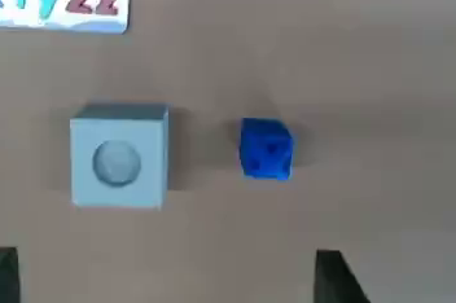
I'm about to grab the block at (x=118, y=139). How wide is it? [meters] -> 0.094m
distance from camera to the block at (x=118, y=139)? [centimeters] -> 49.1cm
